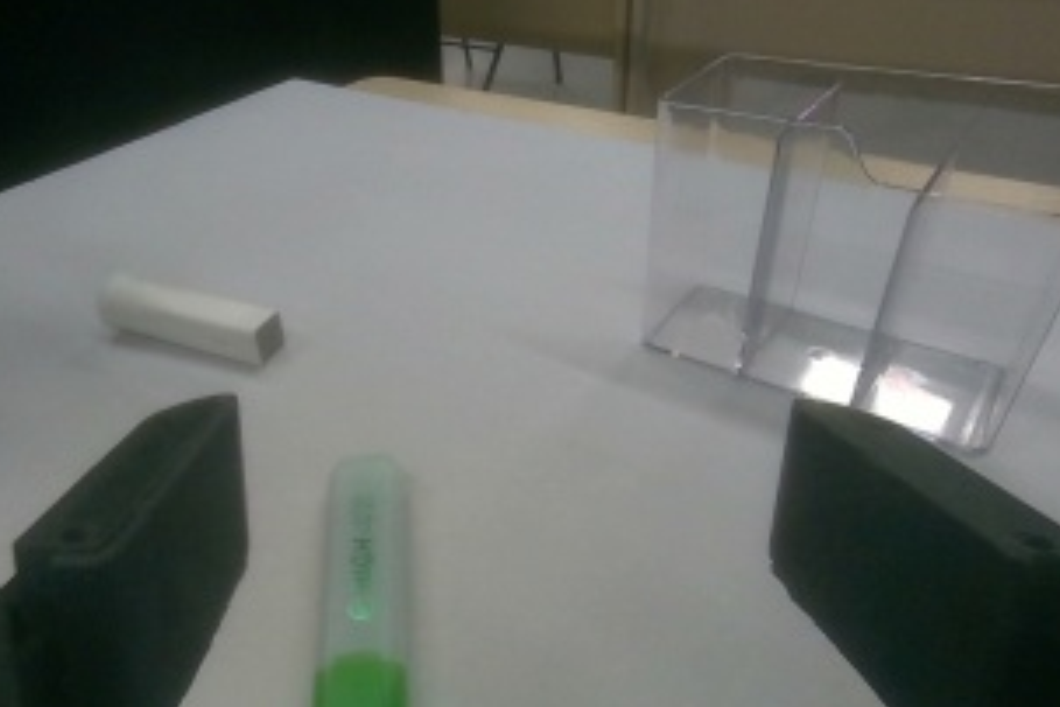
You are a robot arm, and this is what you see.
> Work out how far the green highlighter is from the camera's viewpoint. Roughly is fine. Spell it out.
Two hundred two millimetres
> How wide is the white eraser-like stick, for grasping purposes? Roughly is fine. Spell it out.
Twenty-five millimetres
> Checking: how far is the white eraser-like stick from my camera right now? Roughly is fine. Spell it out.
Three hundred thirty millimetres
